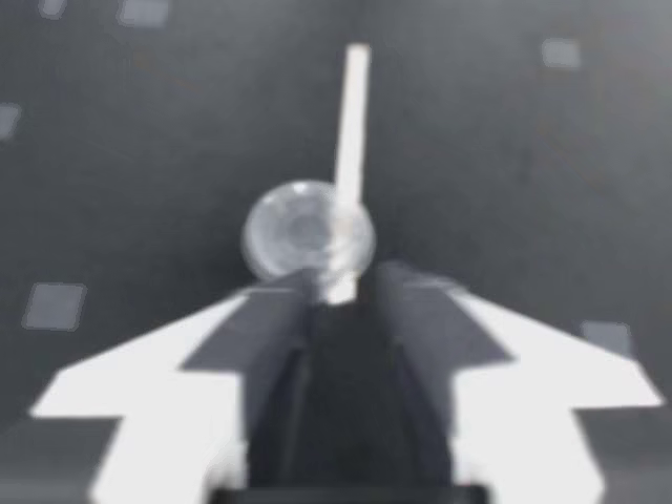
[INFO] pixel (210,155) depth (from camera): 29 cm
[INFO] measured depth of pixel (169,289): 26 cm
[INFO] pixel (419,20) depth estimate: 34 cm
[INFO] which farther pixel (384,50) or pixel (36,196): pixel (384,50)
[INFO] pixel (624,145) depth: 31 cm
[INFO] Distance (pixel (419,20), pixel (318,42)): 5 cm
